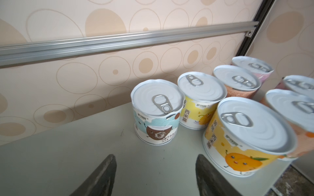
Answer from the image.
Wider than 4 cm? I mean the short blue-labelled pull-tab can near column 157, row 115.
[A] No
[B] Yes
B
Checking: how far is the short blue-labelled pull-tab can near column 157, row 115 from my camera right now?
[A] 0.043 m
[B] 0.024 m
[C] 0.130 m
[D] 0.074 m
C
